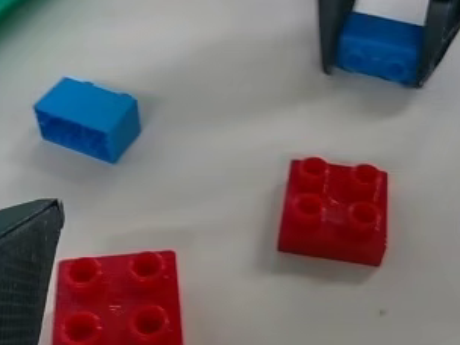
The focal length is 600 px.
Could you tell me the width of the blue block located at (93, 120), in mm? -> Around 24 mm, I'd say.
